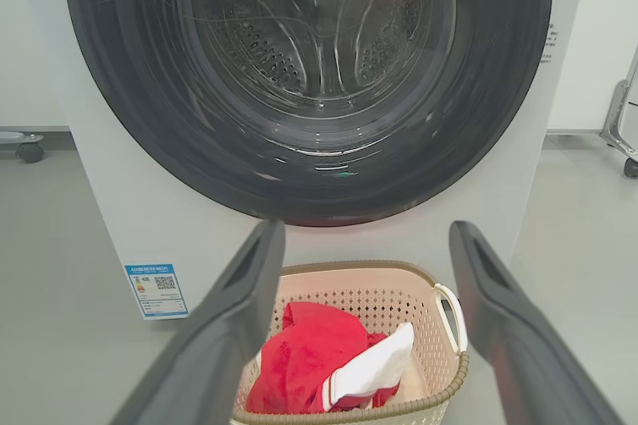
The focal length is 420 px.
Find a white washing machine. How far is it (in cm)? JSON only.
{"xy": [304, 26], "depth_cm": 46.6}
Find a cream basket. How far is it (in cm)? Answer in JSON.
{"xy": [387, 291], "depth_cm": 56.6}
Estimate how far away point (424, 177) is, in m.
0.478
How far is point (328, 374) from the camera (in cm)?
41.9
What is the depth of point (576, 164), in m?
1.138
